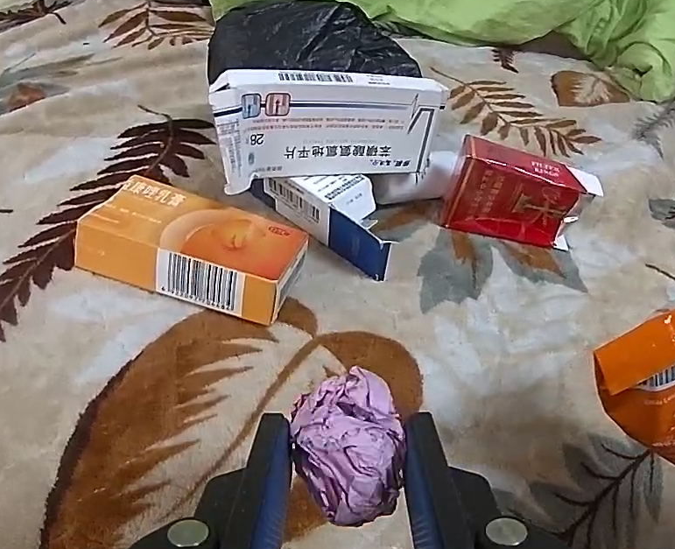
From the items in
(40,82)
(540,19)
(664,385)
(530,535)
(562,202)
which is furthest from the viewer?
(540,19)

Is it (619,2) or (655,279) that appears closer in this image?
(655,279)

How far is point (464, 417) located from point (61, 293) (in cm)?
18.6

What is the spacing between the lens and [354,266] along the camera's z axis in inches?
10.88

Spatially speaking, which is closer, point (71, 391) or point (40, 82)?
point (71, 391)

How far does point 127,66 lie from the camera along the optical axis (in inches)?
15.35

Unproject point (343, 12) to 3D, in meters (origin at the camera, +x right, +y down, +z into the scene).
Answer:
(0.003, -0.145, 0.274)

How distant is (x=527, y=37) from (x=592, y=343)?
1.620ft

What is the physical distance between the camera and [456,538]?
0.246ft

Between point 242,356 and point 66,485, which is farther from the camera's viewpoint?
point 242,356

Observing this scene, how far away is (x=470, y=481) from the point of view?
92mm

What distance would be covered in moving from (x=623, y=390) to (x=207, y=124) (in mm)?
299

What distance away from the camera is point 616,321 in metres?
0.28

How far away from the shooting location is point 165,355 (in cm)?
21.0

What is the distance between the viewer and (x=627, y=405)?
0.476ft

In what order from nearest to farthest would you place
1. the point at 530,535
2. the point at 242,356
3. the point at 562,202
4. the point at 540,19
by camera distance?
1. the point at 530,535
2. the point at 242,356
3. the point at 562,202
4. the point at 540,19

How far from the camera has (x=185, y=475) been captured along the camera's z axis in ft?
0.57

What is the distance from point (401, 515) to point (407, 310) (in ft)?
0.35

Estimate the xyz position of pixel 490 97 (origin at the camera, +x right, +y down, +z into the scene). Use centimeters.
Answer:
(14.4, -16.8, 47.7)

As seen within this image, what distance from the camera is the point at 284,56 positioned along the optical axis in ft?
0.86

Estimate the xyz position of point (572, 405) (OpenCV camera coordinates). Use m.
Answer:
(0.108, 0.060, 0.226)

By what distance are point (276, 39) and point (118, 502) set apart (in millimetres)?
229

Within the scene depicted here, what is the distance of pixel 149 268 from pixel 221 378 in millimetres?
61
